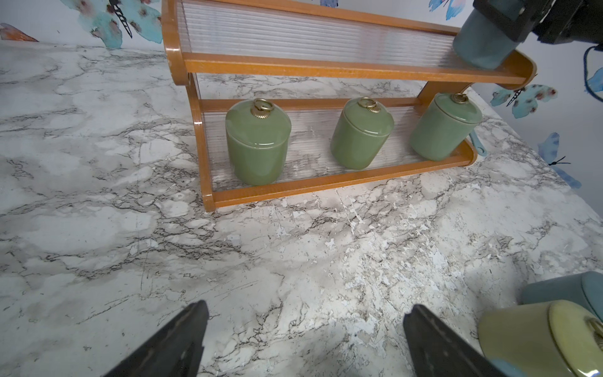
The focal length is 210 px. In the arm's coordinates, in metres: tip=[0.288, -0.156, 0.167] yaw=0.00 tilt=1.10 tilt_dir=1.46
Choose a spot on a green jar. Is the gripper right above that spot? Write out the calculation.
Green jar: pixel (258, 123)
Where the gripper would land: (272, 335)
Offset right in the image ≈ -0.040 m
Offset up in the image ≈ 0.174 m
Image right, in the arm's axes = (cos(yaw), sin(yaw)) = (cos(0.00), sin(0.00)) = (1.000, 0.000)
Image up, in the arm's axes = (-sin(yaw), cos(yaw)) = (0.000, 1.000)
Move = offset right · image right + offset up · image up = -0.040 · (1.000, 0.000) + 0.174 · (0.000, 1.000) = (-0.040, 0.174) m
New position = tip + move = (0.288, -0.156) + (-0.040, 0.174) = (0.248, 0.018) m
Distance to move = √((-0.040)² + 0.174²) = 0.179 m
Lined up (within 0.02 m)? 0.179 ≥ 0.02, so no
